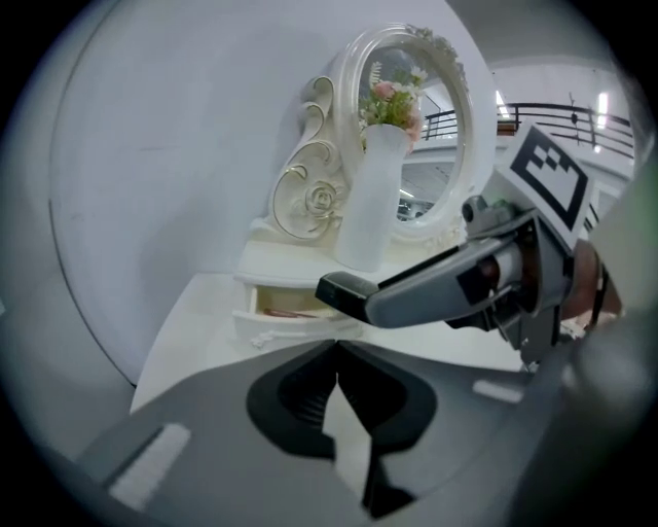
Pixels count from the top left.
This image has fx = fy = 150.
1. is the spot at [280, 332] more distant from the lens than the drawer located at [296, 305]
No.
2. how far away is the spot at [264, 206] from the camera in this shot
It's 27.8 centimetres away.
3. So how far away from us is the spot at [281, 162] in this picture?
Looks like 25.7 centimetres.
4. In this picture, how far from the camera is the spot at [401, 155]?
Depth: 20.7 centimetres.
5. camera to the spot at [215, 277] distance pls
I'd estimate 27.9 centimetres.
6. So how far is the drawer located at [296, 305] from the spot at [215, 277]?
Roughly 19.5 centimetres in a straight line.
